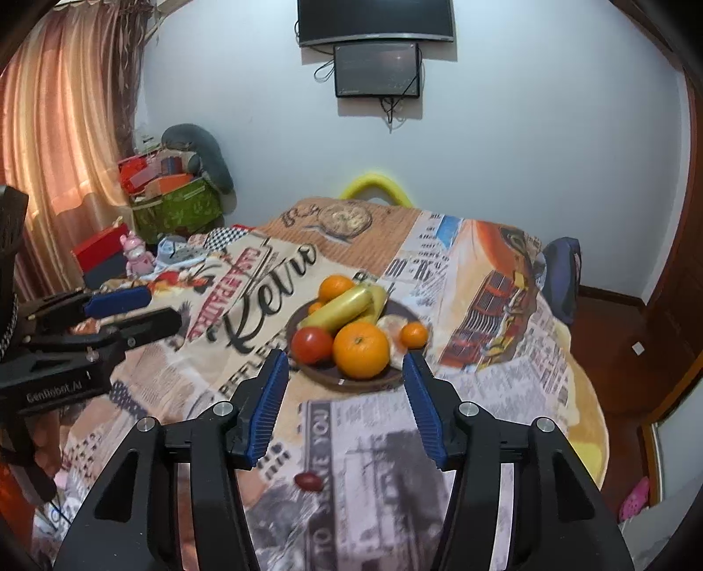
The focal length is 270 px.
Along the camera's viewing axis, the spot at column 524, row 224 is 46.6 inches out.
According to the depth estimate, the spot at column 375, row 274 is 20.1 inches from the camera.
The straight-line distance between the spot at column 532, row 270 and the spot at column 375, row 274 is 13.6 inches.
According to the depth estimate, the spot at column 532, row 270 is 18.8 inches from the camera.
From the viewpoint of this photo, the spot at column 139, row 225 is 51.6 inches away.
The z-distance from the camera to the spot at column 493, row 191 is 45.3 inches.
